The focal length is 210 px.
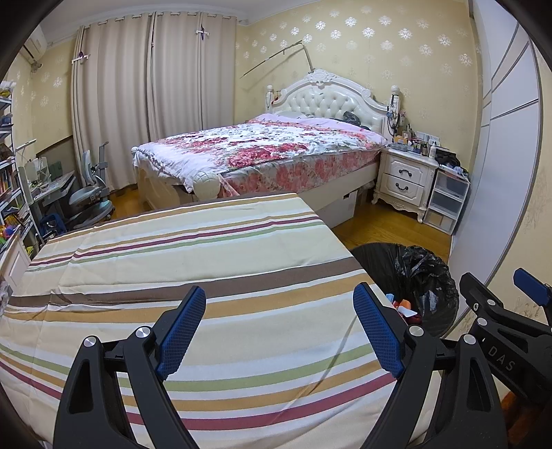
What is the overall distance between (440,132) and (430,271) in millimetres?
1938

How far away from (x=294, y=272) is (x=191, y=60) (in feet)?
10.766

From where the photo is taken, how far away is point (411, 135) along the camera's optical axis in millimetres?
1620

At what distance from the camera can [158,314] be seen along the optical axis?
21.6cm

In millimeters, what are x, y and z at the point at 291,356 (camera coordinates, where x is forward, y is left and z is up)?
(182, -12, -122)

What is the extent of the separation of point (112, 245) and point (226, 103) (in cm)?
322.8

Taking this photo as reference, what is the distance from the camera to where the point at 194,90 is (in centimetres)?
233.2

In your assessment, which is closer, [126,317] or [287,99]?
[126,317]

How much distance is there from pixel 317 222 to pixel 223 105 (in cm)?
322.4

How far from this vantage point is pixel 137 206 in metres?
1.951

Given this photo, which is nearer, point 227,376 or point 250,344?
point 227,376

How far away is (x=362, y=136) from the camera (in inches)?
56.57

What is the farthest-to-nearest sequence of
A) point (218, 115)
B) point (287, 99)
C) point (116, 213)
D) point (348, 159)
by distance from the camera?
point (218, 115)
point (287, 99)
point (116, 213)
point (348, 159)

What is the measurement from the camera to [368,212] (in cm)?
174.7

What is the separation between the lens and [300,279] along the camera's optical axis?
0.271m

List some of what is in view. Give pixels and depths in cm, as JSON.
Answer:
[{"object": "striped tablecloth", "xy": [193, 269], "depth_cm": 28.7}]

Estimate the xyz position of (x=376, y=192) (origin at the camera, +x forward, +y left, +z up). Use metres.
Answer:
(1.812, -0.917, 0.366)

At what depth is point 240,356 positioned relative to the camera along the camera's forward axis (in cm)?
18.1
